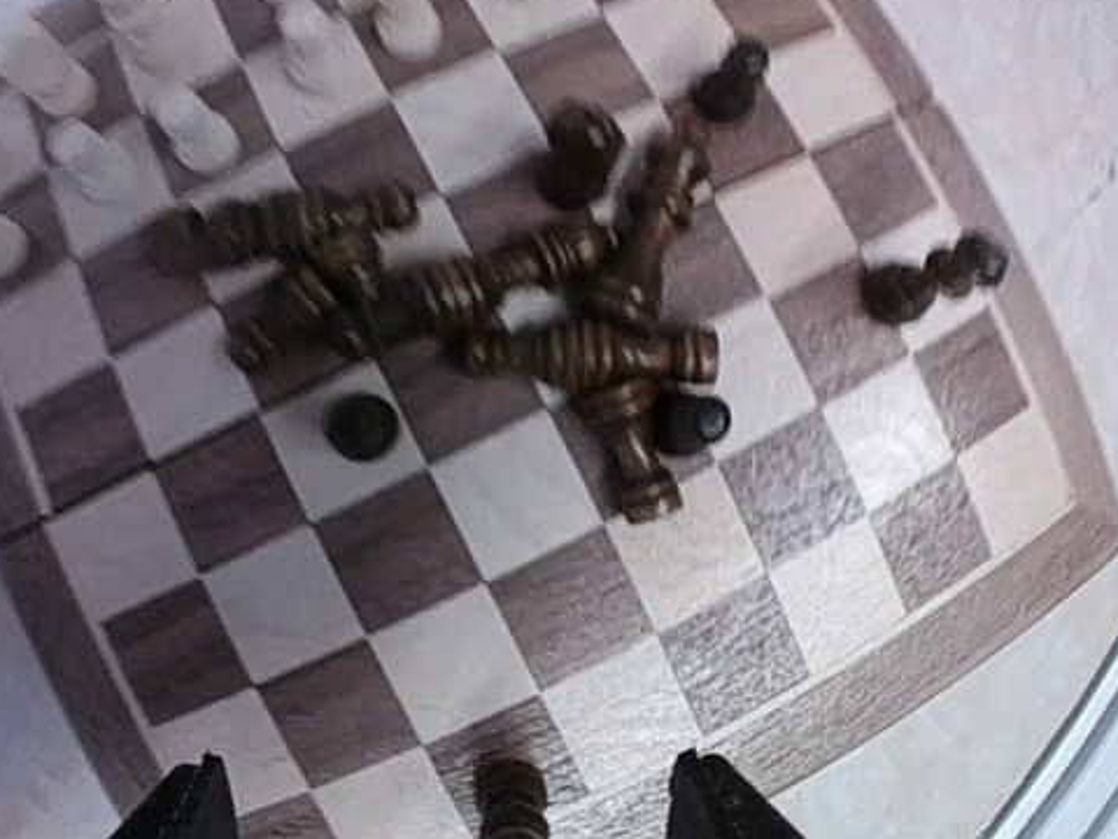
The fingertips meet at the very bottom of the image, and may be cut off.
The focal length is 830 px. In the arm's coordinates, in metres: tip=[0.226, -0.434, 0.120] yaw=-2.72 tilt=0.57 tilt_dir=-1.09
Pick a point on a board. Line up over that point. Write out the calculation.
Board: pixel (460, 658)
Spot straight below the gripper: (460, 658)
Error right in the picture ≈ 0.000 m
Error up in the picture ≈ 0.000 m
Picture right, in the arm's axes = (cos(yaw), sin(yaw)) = (cos(-2.72), sin(-2.72)) = (-0.912, -0.409)
Picture up, in the arm's axes = (-sin(yaw), cos(yaw)) = (0.409, -0.912)
Move = error right × picture right + error up × picture up = 0.000 × (-0.912, -0.409) + 0.000 × (0.409, -0.912) = (0.000, 0.000) m
New position = tip + move = (0.226, -0.434) + (0.000, 0.000) = (0.226, -0.434) m
Length of the move = √(0.000² + 0.000²) = 0.000 m
Lined up before the move (within 0.02 m)? 0.000 < 0.02, so yes
